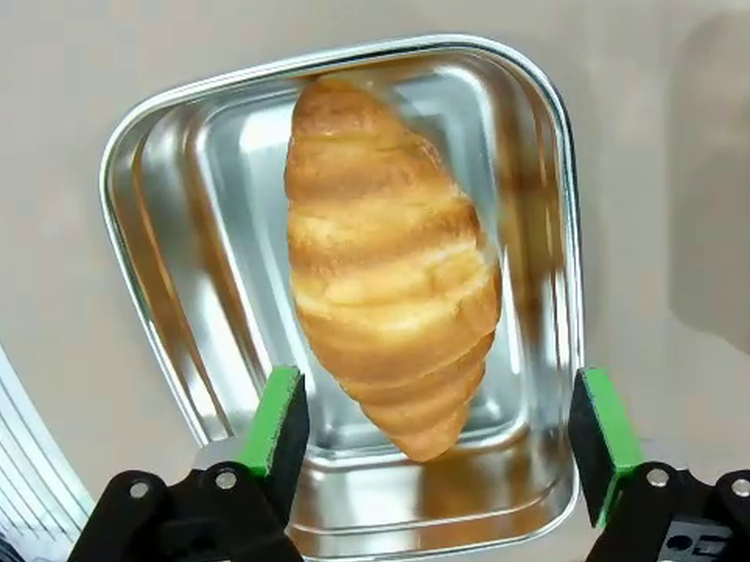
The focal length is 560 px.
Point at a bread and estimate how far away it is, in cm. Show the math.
Location: (388, 259)
Endpoints: (290, 273), (497, 265)
Size in pixels = √((497 − 290)² + (273 − 265)²) = 207 px
Physical size ≈ 6.4 cm
Distance from the camera = focal length × physical size ÷ size in pixels = 560 × 6.4 ÷ 207 = 17.3 cm
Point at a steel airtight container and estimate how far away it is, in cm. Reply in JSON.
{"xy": [344, 56], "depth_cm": 12.6}
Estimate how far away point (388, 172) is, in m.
0.16
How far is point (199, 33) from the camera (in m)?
0.18
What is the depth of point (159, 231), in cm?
16.1
